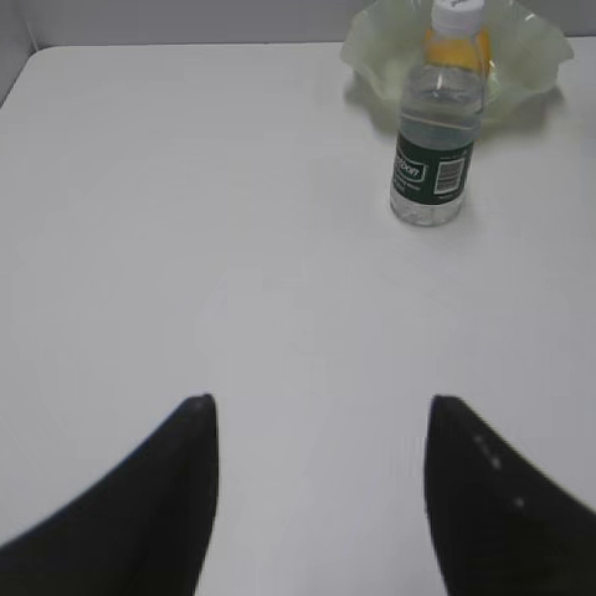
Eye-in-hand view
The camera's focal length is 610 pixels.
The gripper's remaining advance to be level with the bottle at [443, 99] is 33.0 cm.
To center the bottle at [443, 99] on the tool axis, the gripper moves 8.7 cm right and 3.8 cm up.
